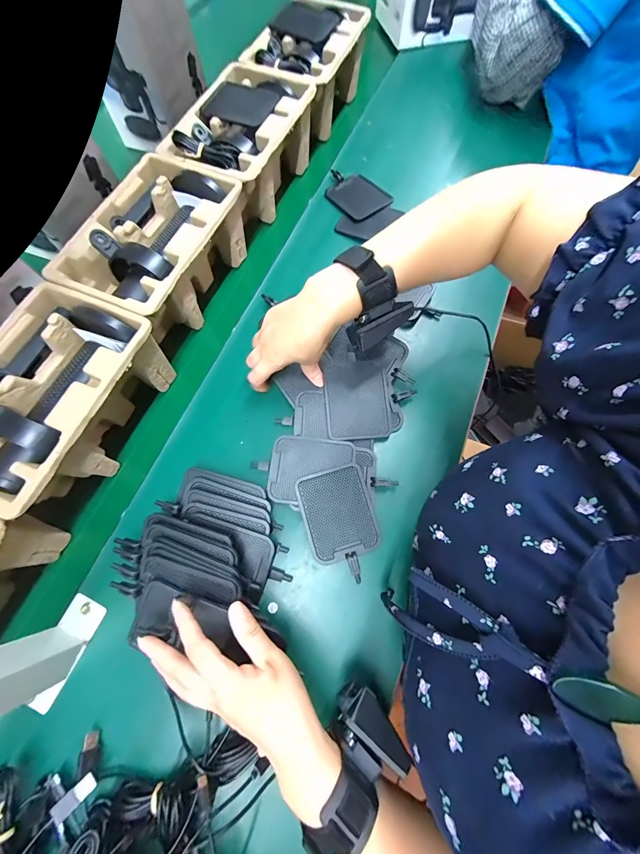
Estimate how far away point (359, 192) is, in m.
0.532
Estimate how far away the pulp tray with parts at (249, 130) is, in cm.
50.7
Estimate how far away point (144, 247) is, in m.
0.383
